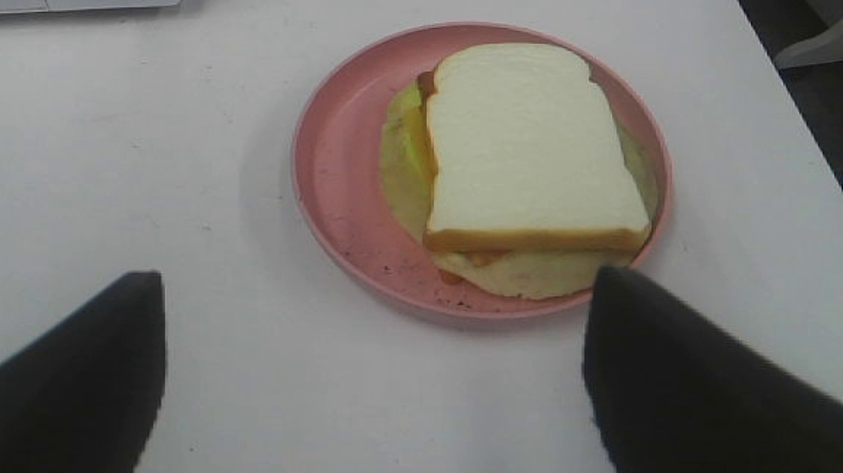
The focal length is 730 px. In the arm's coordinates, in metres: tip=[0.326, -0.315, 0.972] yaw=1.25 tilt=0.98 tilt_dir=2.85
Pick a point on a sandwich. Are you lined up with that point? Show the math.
Sandwich: at (535, 162)
Where the gripper would land if lowered straight down: below the image
Error right in the image ≈ 0.081 m
Error up in the image ≈ 0.159 m
Image right, in the arm's axes = (cos(yaw), sin(yaw)) = (cos(1.25), sin(1.25)) = (0.315, 0.949)
Image up, in the arm's axes = (-sin(yaw), cos(yaw)) = (-0.949, 0.315)
Move = error right × image right + error up × image up = 0.081 × (0.315, 0.949) + 0.159 × (-0.949, 0.315) = (-0.125, 0.127) m
New position = tip + move = (0.326, -0.315) + (-0.125, 0.127) = (0.201, -0.188) m
Distance to move = √((-0.125)² + 0.127²) = 0.178 m
Lined up (within 0.02 m)? 0.178 ≥ 0.02, so no
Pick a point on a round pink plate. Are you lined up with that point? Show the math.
Round pink plate: at (339, 177)
Where the gripper would land if lowered straight down: below the image
Error right in the image ≈ -0.022 m
Error up in the image ≈ 0.180 m
Image right, in the arm's axes = (cos(yaw), sin(yaw)) = (cos(1.25), sin(1.25)) = (0.315, 0.949)
Image up, in the arm's axes = (-sin(yaw), cos(yaw)) = (-0.949, 0.315)
Move = error right × image right + error up × image up = -0.022 × (0.315, 0.949) + 0.180 × (-0.949, 0.315) = (-0.178, 0.036) m
New position = tip + move = (0.326, -0.315) + (-0.178, 0.036) = (0.148, -0.279) m
Distance to move = √((-0.178)² + 0.036²) = 0.182 m
Lined up (within 0.02 m)? 0.182 ≥ 0.02, so no
